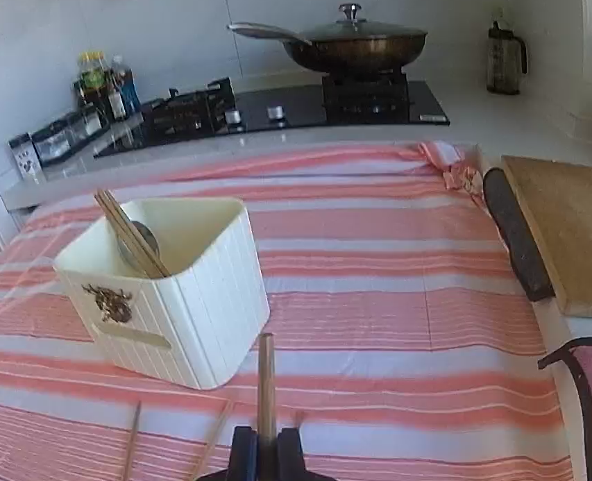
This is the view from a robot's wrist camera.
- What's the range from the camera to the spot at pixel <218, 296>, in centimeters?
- 33.1cm.
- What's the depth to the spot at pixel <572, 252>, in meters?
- 0.336m.
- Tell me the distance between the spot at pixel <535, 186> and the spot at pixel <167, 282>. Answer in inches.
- 16.6in.
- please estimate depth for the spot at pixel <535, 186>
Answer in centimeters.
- 45.2cm.
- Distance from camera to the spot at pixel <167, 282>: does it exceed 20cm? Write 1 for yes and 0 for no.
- 1
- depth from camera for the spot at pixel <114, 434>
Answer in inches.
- 12.4in.
